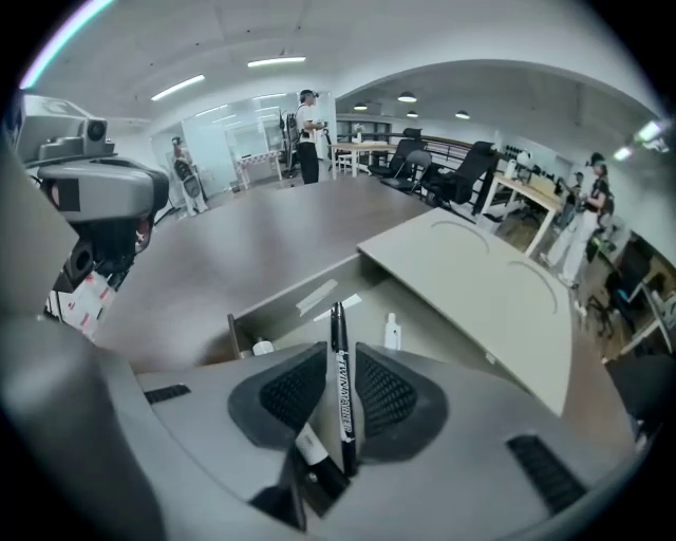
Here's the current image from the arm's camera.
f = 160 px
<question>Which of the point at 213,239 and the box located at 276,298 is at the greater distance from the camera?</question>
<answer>point at 213,239</answer>
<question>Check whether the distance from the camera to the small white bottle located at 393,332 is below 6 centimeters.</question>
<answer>no</answer>
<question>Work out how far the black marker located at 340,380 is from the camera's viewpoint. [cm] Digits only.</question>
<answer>11.8</answer>
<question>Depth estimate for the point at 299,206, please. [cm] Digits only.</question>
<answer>36.9</answer>
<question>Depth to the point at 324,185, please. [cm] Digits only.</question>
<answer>48.9</answer>
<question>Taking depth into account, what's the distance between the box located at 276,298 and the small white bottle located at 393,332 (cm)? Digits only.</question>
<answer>10.9</answer>
